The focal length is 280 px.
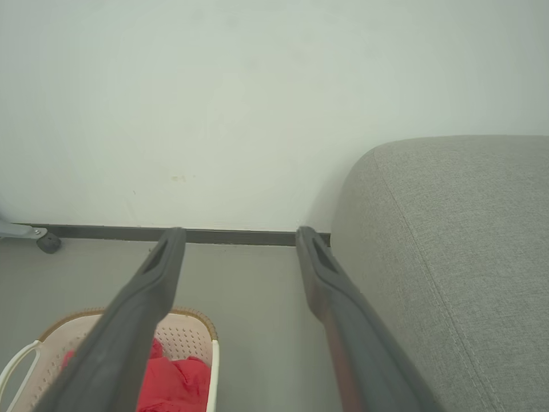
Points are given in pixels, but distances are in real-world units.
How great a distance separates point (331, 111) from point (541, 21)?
0.323m

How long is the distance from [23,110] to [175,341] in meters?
0.614

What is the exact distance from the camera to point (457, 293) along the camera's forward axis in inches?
9.72

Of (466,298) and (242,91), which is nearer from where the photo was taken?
(466,298)

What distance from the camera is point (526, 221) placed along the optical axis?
0.944ft

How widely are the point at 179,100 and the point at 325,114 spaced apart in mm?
286

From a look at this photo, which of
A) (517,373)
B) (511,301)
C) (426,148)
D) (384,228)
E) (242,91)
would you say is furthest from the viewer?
(242,91)

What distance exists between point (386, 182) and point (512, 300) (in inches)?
8.65

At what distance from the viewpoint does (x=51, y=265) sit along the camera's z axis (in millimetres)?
733

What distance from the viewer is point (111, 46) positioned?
1.664 feet

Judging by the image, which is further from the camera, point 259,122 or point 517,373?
point 259,122

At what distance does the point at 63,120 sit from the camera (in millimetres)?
600

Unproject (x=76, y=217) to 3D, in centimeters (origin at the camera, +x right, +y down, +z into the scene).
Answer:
(-58.2, 3.1, 77.7)

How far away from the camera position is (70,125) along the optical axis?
60.6cm

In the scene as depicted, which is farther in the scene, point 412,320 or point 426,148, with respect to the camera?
point 426,148

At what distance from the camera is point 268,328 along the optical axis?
1.906 feet

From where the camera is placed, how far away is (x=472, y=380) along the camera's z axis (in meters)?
0.198

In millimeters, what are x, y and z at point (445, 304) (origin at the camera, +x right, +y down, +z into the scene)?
(148, 85, 247)

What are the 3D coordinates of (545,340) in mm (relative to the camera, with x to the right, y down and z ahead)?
(191, 94, 196)

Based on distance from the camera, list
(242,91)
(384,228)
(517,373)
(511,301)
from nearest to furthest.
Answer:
(517,373), (511,301), (384,228), (242,91)

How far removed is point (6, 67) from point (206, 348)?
695 millimetres

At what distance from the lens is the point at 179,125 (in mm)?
591

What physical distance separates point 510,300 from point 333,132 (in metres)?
0.417
